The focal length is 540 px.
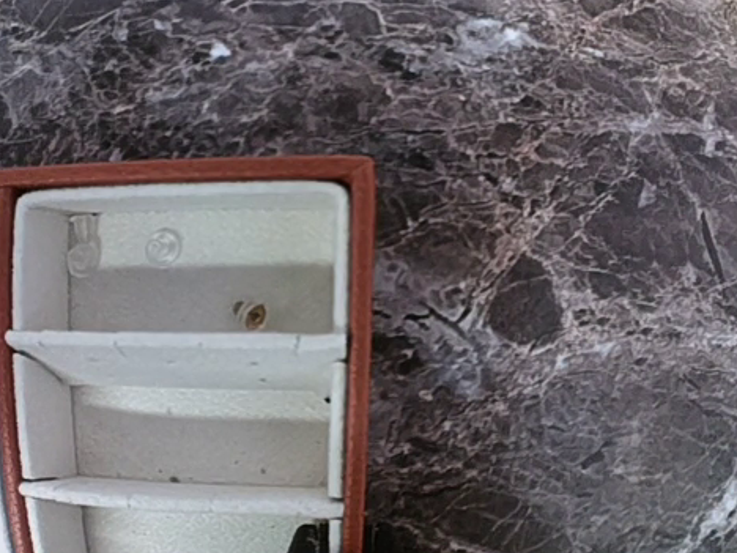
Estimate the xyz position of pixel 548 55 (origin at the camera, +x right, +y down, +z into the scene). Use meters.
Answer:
(0.039, -0.046, 0.104)

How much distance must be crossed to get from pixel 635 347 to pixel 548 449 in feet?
0.093

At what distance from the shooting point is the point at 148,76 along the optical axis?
97mm

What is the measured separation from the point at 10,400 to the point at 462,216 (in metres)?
0.088

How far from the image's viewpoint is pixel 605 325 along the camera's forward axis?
0.341ft

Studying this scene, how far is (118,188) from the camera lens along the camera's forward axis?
0.078 metres

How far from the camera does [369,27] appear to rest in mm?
101

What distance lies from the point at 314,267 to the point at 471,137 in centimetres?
4.0

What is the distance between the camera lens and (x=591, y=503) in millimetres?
103

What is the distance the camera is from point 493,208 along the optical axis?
0.102 m

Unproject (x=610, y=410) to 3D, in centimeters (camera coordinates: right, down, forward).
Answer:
(5.1, 2.8, 10.4)

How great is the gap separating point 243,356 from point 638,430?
84 mm

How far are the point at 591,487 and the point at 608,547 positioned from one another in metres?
0.017

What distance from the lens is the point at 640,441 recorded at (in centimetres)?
10.4

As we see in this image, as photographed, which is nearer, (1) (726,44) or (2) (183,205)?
(2) (183,205)

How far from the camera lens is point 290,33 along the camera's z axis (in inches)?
3.92

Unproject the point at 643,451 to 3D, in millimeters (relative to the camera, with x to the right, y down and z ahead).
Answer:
(61, 38, 104)

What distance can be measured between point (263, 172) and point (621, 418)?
3.42 inches

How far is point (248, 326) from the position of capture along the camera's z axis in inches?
3.70
